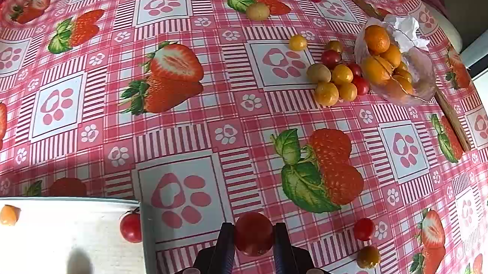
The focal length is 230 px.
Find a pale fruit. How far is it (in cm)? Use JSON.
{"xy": [317, 72], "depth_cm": 21.4}
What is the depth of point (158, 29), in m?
0.212
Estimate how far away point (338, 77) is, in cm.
22.4
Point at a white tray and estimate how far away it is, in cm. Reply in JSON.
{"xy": [64, 228], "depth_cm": 14.5}
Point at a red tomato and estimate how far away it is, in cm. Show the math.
Position in the image: (252, 228)
Edge pixels: (254, 212), (254, 256)
Apparent size = 256 - 212 = 44 px
True size: about 2.3 cm
Depth = focal length * true size / apparent size = 230 * 2.3 / 44 = 12.0 cm
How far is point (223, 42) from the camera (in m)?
0.224
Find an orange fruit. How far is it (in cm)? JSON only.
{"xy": [376, 36], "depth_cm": 21.1}
